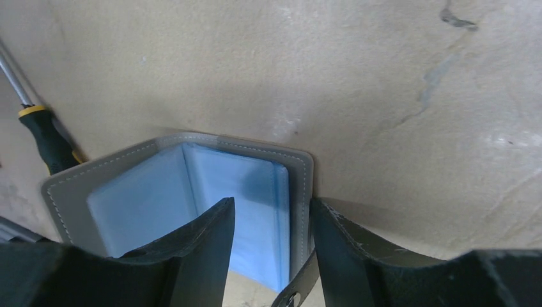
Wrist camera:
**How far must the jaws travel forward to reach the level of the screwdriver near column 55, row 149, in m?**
0.075 m

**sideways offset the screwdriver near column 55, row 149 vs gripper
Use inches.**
left by 7.0 in

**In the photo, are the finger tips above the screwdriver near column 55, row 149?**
no

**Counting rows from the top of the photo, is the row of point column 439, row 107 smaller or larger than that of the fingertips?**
smaller

